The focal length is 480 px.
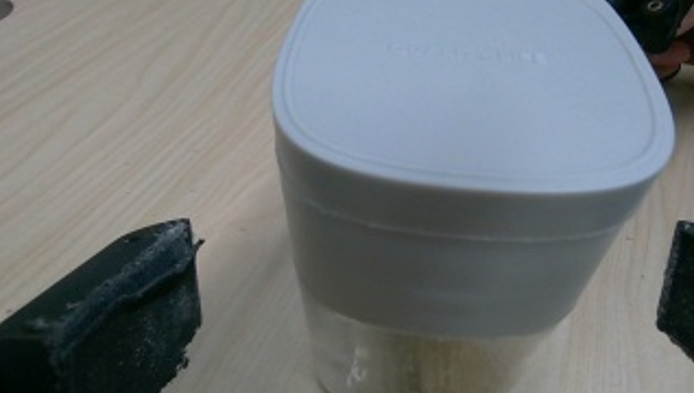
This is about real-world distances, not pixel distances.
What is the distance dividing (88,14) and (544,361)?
1.173ft

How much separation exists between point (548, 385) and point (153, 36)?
30.6cm

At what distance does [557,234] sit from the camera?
7.7 centimetres

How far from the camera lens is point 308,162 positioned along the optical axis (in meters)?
0.08

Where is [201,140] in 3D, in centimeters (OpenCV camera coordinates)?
(-7.4, -2.9, 25.2)

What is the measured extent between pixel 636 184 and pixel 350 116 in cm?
4.9

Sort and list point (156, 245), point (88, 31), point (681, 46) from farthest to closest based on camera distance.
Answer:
point (88, 31), point (681, 46), point (156, 245)

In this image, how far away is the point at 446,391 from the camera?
5.38 inches

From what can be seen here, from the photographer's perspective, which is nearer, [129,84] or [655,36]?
[655,36]

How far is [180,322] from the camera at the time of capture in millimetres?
81

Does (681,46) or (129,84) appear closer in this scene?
(681,46)

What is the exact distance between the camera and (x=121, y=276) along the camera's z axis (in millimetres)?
68

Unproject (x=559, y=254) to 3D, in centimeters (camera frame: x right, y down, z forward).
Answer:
(3.8, 1.0, 8.1)

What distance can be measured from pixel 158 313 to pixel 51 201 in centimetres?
18.3

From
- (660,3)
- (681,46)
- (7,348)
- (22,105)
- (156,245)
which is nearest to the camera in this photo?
(7,348)

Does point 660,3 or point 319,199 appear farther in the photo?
point 660,3

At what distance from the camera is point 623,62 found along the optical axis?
0.310 ft

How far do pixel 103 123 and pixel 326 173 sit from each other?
225 mm

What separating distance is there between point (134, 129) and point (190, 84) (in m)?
0.05

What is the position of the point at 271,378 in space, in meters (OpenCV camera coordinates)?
(-0.026, 0.064, 0.166)

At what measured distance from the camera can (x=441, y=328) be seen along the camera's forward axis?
9.9cm

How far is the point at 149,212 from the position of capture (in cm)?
21.9

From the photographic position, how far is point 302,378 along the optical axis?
6.53 inches
